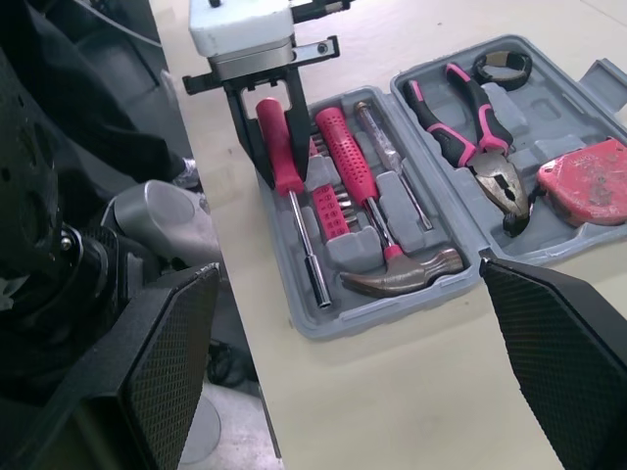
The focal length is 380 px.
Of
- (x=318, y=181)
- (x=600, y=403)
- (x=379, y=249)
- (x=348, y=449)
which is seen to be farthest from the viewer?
(x=318, y=181)

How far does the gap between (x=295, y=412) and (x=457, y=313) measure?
0.112m

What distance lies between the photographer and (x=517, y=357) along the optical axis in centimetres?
8.7

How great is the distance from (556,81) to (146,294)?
0.336 m

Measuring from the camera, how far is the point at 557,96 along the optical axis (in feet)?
0.966

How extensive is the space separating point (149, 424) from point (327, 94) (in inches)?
13.73

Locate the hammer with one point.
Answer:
(352, 162)

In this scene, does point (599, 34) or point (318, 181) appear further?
point (599, 34)

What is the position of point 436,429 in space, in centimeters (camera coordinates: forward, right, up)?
(20.4, 6.3, -10.2)

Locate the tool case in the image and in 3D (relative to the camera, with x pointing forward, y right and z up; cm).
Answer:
(295, 299), at (24.6, -1.4, -4.0)

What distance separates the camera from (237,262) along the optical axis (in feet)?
0.943

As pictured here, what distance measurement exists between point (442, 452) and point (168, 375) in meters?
0.180

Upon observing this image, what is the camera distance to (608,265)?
9.00 inches

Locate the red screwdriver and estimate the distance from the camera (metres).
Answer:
[281, 158], 0.283 metres

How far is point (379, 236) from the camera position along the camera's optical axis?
263 millimetres

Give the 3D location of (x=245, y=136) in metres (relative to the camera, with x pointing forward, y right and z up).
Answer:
(0.267, -0.050, 0.069)

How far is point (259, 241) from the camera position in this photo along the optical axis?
0.293 m

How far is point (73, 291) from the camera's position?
0.282 m

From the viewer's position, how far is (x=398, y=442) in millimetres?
205

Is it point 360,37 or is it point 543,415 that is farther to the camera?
point 360,37
